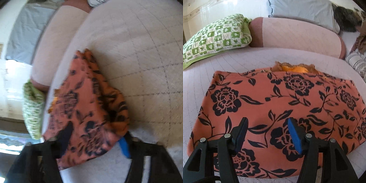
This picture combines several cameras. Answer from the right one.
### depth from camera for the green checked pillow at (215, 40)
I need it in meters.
Around 0.297 m.

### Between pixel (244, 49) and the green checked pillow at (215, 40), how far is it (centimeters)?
Around 17.2 cm.

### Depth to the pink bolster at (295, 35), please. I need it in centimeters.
Around 44.4 cm.

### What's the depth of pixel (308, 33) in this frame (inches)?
Around 17.3 in.

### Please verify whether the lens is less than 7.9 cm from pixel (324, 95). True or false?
False.

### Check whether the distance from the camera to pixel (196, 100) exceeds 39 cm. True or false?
False.

